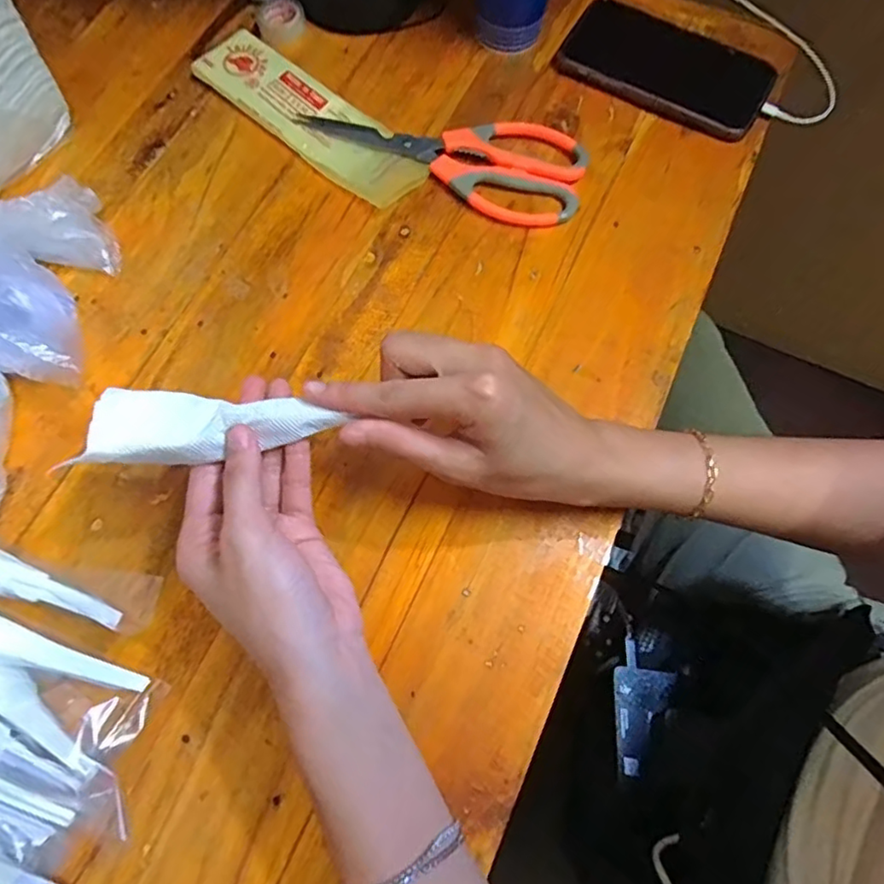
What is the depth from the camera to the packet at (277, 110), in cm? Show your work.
Opposite edges: (209, 49), (411, 191)
True span across the line of sight ~ 17.8 cm
Span in pixels = sqrt((411 - 209)**2 + (191 - 49)**2) = 247 px
Focal length ~ 590 px
Distance = focal length * true span / span in pixels = 590 * 17.8 / 247 = 42.5 cm
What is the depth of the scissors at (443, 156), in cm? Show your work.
Opposite edges: (295, 119), (586, 167)
True span across the line of sight ~ 20.9 cm
Span in pixels = sqrt((586 - 295)**2 + (167 - 119)**2) = 295 px
Distance = focal length * true span / span in pixels = 590 * 20.9 / 295 = 41.8 cm
